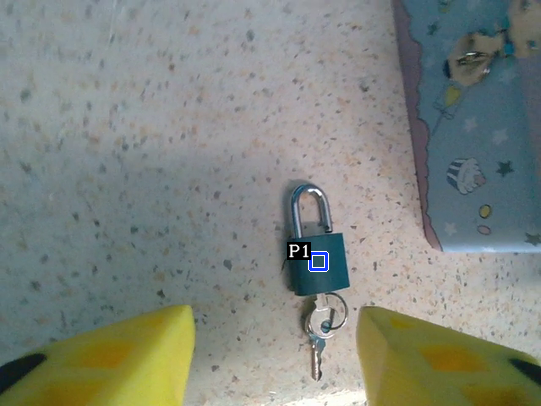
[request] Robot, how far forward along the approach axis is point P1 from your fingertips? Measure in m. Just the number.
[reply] 0.044
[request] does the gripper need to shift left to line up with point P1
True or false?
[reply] False.
